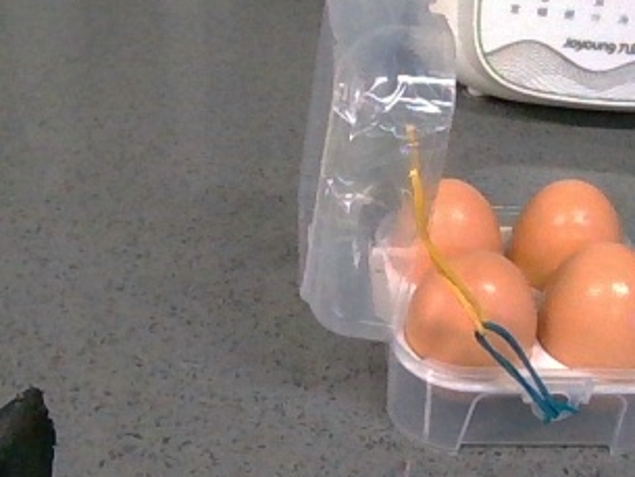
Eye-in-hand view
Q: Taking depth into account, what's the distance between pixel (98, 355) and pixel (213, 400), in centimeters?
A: 5.1
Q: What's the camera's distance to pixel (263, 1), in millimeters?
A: 725
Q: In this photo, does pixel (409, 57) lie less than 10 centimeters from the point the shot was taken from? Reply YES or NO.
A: NO.
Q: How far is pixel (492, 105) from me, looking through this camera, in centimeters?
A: 54.4
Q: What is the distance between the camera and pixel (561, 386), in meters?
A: 0.263
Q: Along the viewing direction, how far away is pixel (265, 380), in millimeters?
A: 307
